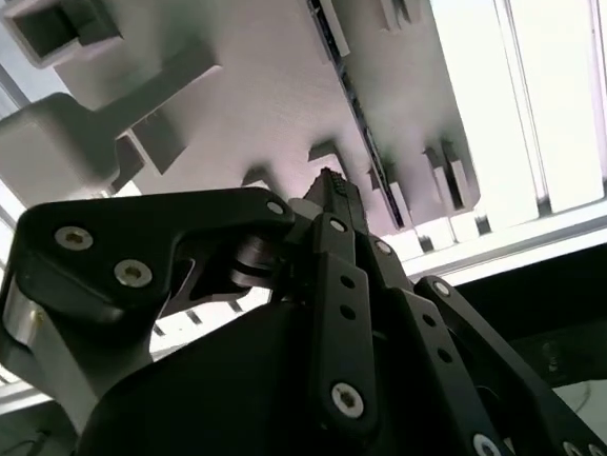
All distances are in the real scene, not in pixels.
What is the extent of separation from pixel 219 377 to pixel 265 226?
4.9 cm

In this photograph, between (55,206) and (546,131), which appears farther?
(546,131)

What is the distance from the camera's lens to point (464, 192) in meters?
0.237

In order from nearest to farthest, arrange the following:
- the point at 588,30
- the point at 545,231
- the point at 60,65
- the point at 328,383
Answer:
the point at 328,383, the point at 588,30, the point at 60,65, the point at 545,231

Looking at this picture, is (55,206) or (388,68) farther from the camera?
(388,68)

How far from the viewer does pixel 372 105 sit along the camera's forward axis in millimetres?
237

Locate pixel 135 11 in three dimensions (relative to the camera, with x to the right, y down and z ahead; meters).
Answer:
(-0.090, -0.116, 0.221)

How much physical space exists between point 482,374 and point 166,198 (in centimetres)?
8.8

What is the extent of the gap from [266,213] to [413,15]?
136 mm

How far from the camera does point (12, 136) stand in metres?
0.112

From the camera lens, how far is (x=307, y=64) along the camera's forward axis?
228 millimetres

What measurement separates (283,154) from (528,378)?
7.51 inches

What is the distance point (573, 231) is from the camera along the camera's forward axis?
0.278 m

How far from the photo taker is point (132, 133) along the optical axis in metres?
0.216

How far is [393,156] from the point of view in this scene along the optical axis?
253 millimetres

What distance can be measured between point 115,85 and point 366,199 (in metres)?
0.167

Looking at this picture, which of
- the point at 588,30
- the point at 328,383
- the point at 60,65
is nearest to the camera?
the point at 328,383

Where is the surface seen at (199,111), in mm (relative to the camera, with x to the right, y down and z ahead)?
(-62, -69, 246)

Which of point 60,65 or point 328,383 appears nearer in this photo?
point 328,383

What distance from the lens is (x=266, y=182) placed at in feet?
0.879

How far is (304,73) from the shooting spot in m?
0.230

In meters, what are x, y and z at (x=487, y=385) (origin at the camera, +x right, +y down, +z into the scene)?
(0.045, 0.038, 0.100)

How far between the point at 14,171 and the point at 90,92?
15.1 cm
